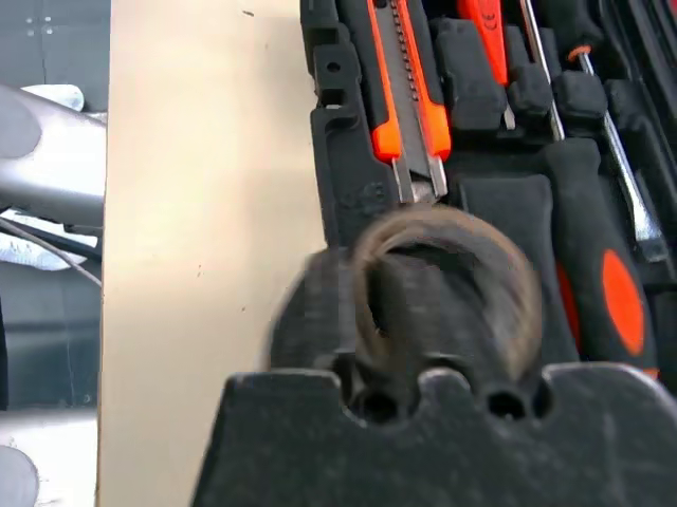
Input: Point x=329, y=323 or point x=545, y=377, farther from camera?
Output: point x=329, y=323
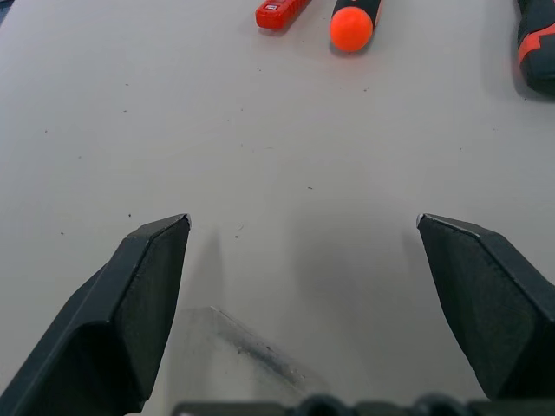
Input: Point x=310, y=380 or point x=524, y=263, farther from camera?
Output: point x=310, y=380
